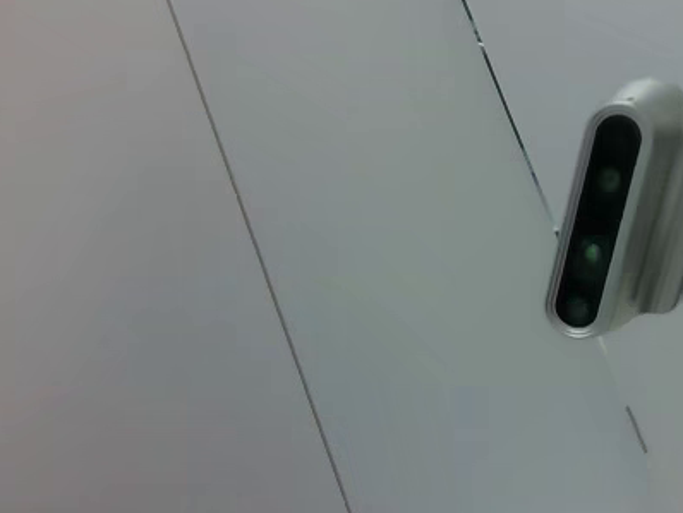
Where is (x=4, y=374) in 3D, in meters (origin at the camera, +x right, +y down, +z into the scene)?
(-0.156, 0.055, 0.485)

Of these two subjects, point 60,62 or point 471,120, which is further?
point 471,120

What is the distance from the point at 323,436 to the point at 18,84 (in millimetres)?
267

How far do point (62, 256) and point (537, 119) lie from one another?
1.700 feet

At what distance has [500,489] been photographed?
0.741 m

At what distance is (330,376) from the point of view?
0.652 meters

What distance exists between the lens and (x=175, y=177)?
0.612 meters

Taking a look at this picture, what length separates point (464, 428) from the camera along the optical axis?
2.412ft

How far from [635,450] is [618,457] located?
3.1 centimetres

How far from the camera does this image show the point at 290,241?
2.194 feet

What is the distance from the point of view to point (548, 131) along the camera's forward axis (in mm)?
921

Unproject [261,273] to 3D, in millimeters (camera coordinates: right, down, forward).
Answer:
(-49, 11, 638)

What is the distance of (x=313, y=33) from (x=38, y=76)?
0.258 meters

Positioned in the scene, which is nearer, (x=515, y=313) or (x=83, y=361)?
(x=83, y=361)

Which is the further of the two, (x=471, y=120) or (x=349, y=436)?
(x=471, y=120)

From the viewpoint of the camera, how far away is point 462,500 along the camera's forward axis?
70.6cm

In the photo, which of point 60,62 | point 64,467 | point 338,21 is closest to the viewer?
point 64,467

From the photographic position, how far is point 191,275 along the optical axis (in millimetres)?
593

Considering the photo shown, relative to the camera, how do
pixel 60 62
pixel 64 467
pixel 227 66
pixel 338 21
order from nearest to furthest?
pixel 64 467 < pixel 60 62 < pixel 227 66 < pixel 338 21

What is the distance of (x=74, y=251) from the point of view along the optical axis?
0.539 meters

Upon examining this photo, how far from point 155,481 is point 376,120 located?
35.9 cm

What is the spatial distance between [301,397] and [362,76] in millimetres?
281

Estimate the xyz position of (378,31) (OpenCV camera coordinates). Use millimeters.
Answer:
(29, -179, 833)
